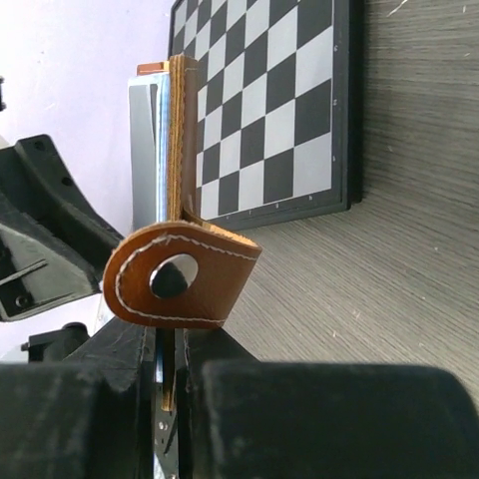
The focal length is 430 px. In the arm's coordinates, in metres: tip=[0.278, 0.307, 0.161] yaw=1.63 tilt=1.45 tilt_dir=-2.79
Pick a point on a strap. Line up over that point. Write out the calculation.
Strap: at (223, 251)
Spot straight below the gripper: (453, 322)
Offset right in the image ≈ 0.058 m, ignoring height (the point only appears left of the landing spot because of the viewpoint)
Offset up in the image ≈ -0.006 m, ignoring height (the point only appears above the landing spot because of the viewpoint)
Image right, in the arm's axes = (cos(yaw), sin(yaw)) = (cos(1.63), sin(1.63)) = (-0.059, 0.998)
Image up, in the arm's axes = (-sin(yaw), cos(yaw)) = (-0.998, -0.059)
Move = offset right · image right + offset up · image up = 0.058 · (-0.059, 0.998) + (-0.006) · (-0.998, -0.059) = (0.003, 0.058) m
Goal = tip + move = (0.278, 0.307) + (0.003, 0.058) = (0.281, 0.365) m
Distance to move = √(0.003² + 0.058²) = 0.058 m
Already lined up (within 0.02 m)? 0.058 ≥ 0.02, so no
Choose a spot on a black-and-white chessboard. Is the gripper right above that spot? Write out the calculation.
Black-and-white chessboard: at (272, 47)
Spot straight below the gripper: (453, 322)
Offset right in the image ≈ -0.071 m
Offset up in the image ≈ 0.224 m
Image right, in the arm's axes = (cos(yaw), sin(yaw)) = (cos(1.63), sin(1.63)) = (-0.059, 0.998)
Image up, in the arm's axes = (-sin(yaw), cos(yaw)) = (-0.998, -0.059)
Move = offset right · image right + offset up · image up = -0.071 · (-0.059, 0.998) + 0.224 · (-0.998, -0.059) = (-0.219, -0.084) m
Goal = tip + move = (0.278, 0.307) + (-0.219, -0.084) = (0.059, 0.223) m
Distance to move = √((-0.219)² + (-0.084)²) = 0.235 m
Lined up (within 0.02 m)? 0.235 ≥ 0.02, so no
